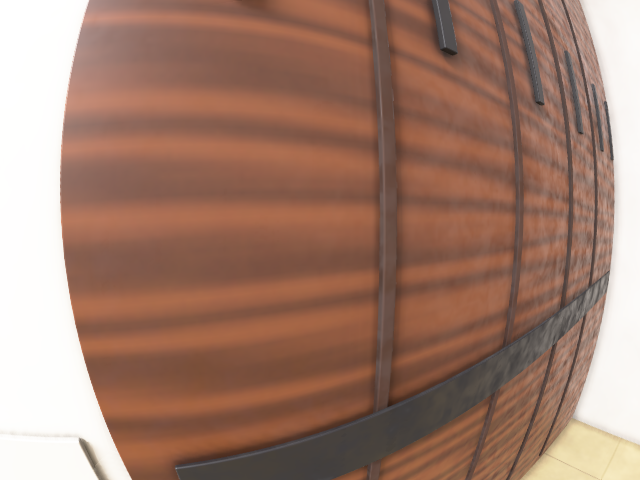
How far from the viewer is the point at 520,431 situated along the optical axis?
550 millimetres

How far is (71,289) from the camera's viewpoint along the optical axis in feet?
0.557

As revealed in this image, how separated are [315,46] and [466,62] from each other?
22.1 centimetres

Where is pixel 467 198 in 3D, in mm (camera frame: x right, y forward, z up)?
(174, 336, 49)

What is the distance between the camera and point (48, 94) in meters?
0.158

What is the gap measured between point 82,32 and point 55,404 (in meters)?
0.308

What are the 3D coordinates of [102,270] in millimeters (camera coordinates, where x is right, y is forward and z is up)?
(-153, 181, -21)

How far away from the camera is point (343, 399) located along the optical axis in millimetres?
283

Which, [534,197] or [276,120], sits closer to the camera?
[276,120]

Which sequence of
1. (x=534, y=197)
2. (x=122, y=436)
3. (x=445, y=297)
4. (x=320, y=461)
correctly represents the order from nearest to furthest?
(x=122, y=436) → (x=320, y=461) → (x=445, y=297) → (x=534, y=197)

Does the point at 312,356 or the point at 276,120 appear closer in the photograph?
the point at 276,120

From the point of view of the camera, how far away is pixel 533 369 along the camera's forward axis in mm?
508

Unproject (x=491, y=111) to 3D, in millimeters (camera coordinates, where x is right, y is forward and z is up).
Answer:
(232, 352, 174)

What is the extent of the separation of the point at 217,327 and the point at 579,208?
0.778 meters

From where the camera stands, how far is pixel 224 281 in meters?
0.222

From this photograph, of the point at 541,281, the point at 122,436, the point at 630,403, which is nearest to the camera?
the point at 122,436

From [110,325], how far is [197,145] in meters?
0.146

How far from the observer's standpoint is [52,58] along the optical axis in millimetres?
153

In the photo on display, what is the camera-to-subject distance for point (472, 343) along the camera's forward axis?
14.69 inches

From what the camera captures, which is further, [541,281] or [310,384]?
[541,281]

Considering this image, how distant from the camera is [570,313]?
554mm

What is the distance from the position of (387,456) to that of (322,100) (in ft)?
1.359

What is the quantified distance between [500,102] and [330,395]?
435mm
